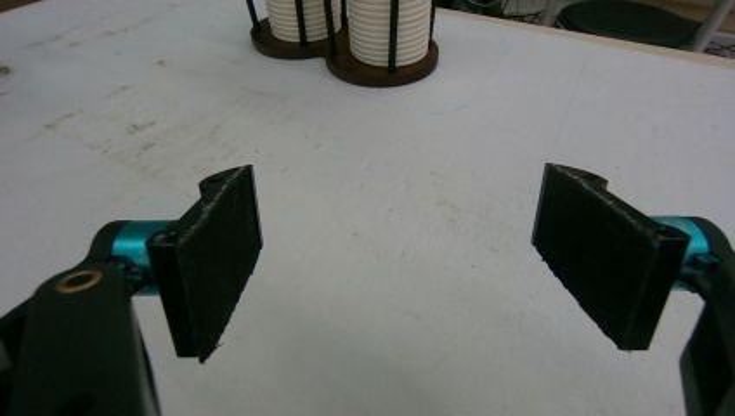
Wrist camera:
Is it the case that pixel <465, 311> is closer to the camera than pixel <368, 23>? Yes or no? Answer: Yes
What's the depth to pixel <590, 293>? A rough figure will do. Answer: 9 cm
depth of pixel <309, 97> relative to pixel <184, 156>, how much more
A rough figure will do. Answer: 5 cm
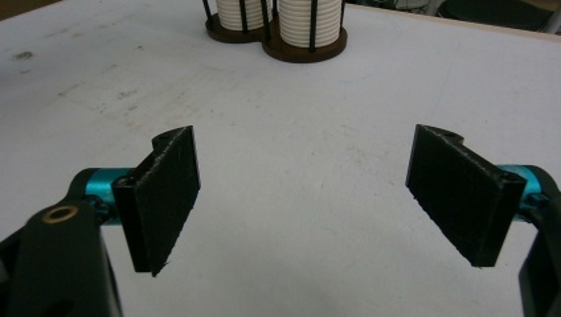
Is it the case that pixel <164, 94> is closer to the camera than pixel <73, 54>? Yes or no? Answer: Yes
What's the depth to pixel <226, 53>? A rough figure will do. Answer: 36 cm
